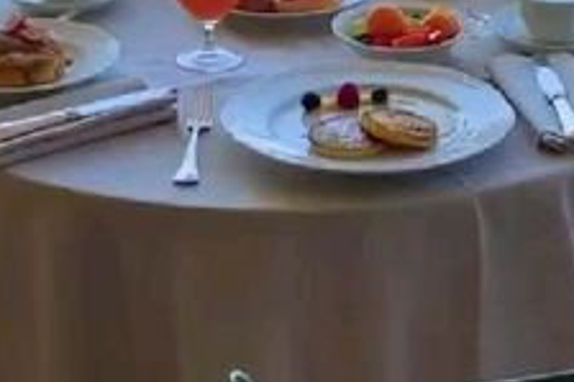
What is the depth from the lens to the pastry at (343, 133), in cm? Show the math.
Opposite edges: (309, 145), (381, 150)
Physical span parallel to the image plane ~ 6.7 cm
Span in the image = sqrt((381 - 309)**2 + (150 - 145)**2) = 72 px
Focal length ~ 1550 px
Distance = focal length * physical span / span in the image = 1550 * 6.7 / 72 = 144.2 cm
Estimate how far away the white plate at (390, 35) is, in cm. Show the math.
Opposite edges: (332, 27), (463, 36)
Physical span parallel to the image plane ~ 14.2 cm
Span in the image = sqrt((463 - 332)**2 + (36 - 27)**2) = 131 px
Distance = focal length * physical span / span in the image = 1550 * 14.2 / 131 = 168.0 cm
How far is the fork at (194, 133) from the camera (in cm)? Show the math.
Opposite edges: (196, 80), (190, 189)
Physical span parallel to the image plane ~ 10.6 cm
Span in the image = sqrt((196 - 190)**2 + (189 - 80)**2) = 109 px
Distance = focal length * physical span / span in the image = 1550 * 10.6 / 109 = 150.7 cm
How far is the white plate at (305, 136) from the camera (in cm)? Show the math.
Opposite edges: (221, 130), (514, 112)
Physical span parallel to the image plane ~ 28.3 cm
Span in the image = sqrt((514 - 221)**2 + (130 - 112)**2) = 294 px
Distance = focal length * physical span / span in the image = 1550 * 28.3 / 294 = 149.2 cm
